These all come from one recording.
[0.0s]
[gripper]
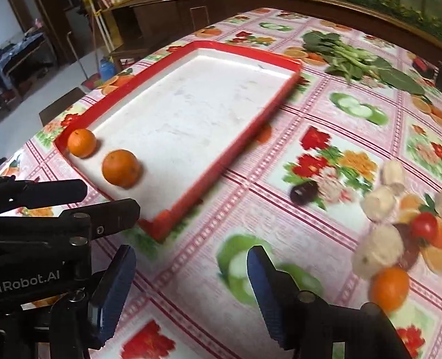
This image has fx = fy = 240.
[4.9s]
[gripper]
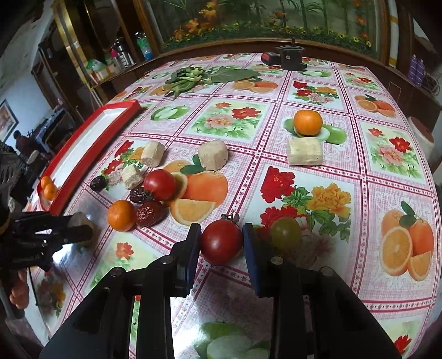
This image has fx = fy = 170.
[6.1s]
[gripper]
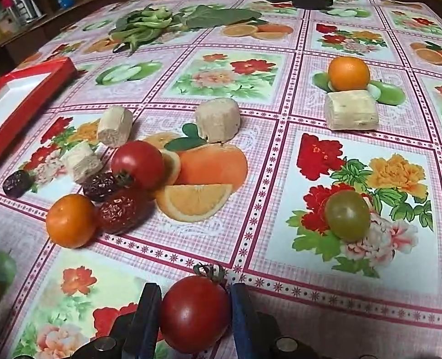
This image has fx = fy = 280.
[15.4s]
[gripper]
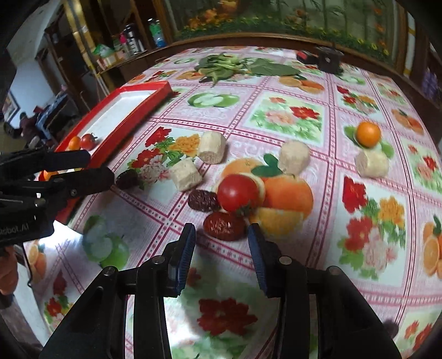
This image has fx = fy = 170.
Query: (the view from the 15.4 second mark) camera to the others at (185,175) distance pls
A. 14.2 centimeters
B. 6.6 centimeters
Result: A.
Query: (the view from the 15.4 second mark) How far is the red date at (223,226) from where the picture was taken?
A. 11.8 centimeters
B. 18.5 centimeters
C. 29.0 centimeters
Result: A.
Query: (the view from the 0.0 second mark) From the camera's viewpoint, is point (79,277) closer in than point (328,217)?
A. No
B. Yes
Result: B.
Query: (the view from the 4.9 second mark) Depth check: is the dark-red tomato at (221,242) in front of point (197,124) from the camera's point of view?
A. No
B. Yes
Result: B.
